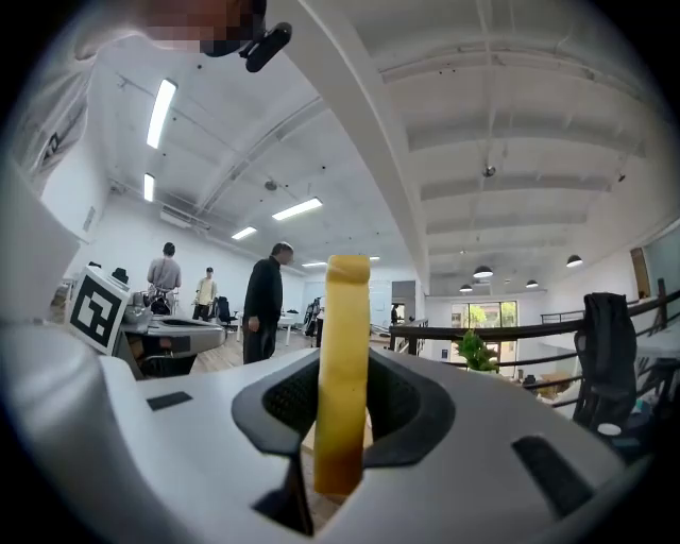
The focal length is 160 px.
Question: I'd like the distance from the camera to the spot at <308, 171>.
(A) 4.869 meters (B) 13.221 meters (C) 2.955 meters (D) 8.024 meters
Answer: C

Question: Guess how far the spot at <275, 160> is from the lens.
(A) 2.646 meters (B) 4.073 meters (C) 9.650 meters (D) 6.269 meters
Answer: A

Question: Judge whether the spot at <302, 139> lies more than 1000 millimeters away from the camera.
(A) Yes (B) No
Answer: A

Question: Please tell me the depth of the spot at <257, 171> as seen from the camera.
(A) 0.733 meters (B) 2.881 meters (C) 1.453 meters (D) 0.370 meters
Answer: B

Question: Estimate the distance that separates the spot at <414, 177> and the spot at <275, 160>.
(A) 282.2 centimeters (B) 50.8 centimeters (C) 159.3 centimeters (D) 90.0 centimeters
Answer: A

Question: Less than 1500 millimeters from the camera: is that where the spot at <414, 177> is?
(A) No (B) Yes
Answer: A

